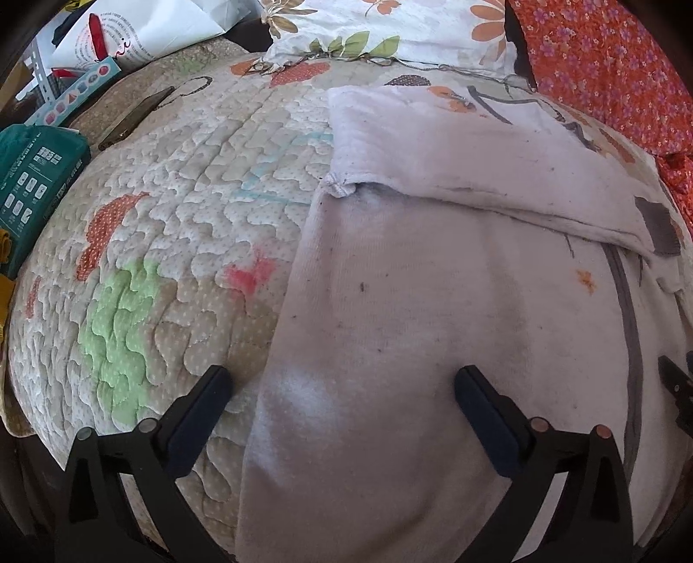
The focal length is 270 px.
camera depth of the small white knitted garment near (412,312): 0.116 meters
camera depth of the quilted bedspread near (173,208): 0.162 meters
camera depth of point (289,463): 0.088 meters
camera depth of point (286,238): 0.145 meters
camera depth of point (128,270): 0.132 meters
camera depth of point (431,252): 0.128 meters
